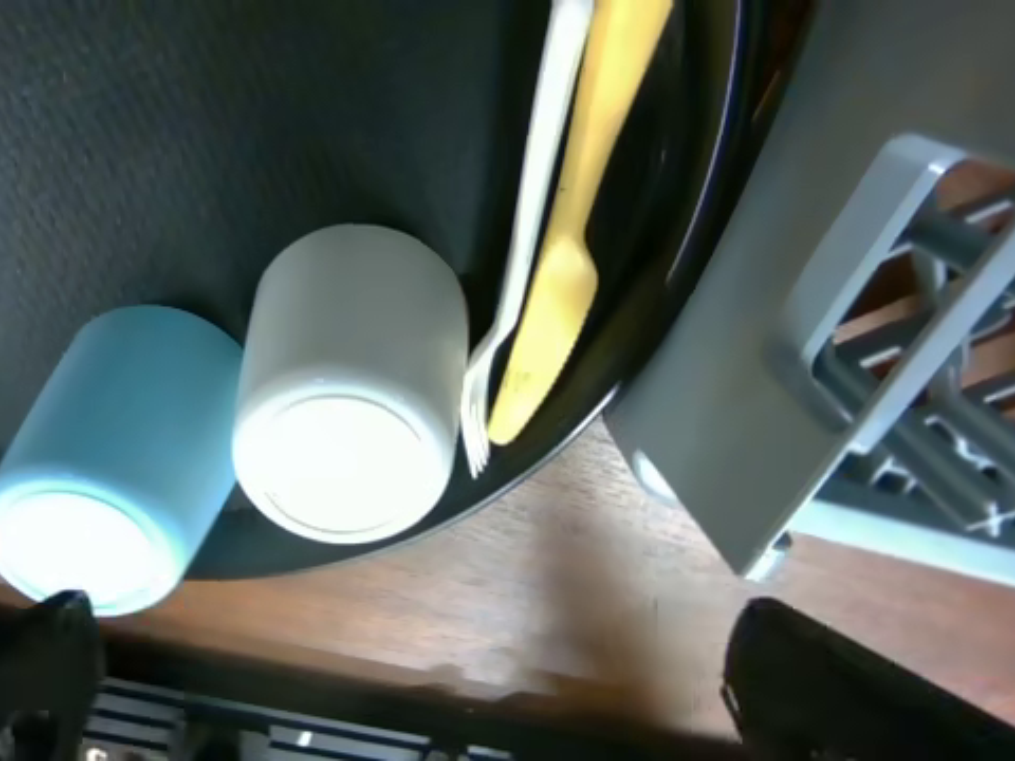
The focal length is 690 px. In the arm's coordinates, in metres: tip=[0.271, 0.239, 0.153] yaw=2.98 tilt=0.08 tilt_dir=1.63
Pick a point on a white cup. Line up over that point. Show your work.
White cup: pixel (358, 335)
Where the gripper would land: (409, 307)
Error right in the picture ≈ -0.013 m
Error up in the picture ≈ -0.001 m
Picture right, in the arm's axes = (cos(yaw), sin(yaw)) = (cos(2.98), sin(2.98)) = (-0.987, 0.161)
Picture up, in the arm's axes = (-sin(yaw), cos(yaw)) = (-0.161, -0.987)
Move = error right × picture right + error up × picture up = -0.013 × (-0.987, 0.161) + (-0.001) × (-0.161, -0.987) = (0.013, -0.001) m
Target = tip + move = (0.271, 0.239) + (0.013, -0.001) = (0.284, 0.238) m
Length of the move = √(0.013² + (-0.001)²) = 0.013 m
Already lined up (within 0.02 m)? 0.013 < 0.02, so yes
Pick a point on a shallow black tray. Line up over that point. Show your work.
Shallow black tray: pixel (32, 168)
Where the gripper would land: (409, 307)
Error right in the picture ≈ -0.121 m
Error up in the picture ≈ 0.028 m
Picture right, in the arm's axes = (cos(yaw), sin(yaw)) = (cos(2.98), sin(2.98)) = (-0.987, 0.161)
Picture up, in the arm's axes = (-sin(yaw), cos(yaw)) = (-0.161, -0.987)
Move = error right × picture right + error up × picture up = -0.121 × (-0.987, 0.161) + 0.028 × (-0.161, -0.987) = (0.115, -0.047) m
Target = tip + move = (0.271, 0.239) + (0.115, -0.047) = (0.386, 0.192) m
Length of the move = √(0.115² + (-0.047)²) = 0.124 m
Already lined up (within 0.02 m)? 0.124 ≥ 0.02, so no
